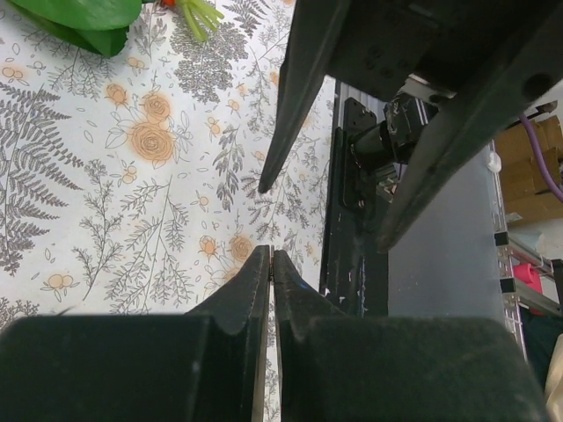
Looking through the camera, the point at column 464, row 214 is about 71.2 centimeters away.
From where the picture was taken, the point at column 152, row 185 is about 33.0 centimeters away.
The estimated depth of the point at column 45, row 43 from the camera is 30.5 centimeters.
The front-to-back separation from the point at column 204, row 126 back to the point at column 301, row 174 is 7.0 centimeters.
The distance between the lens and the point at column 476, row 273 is 67.8 centimeters.
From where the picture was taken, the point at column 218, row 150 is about 38.6 centimeters away.
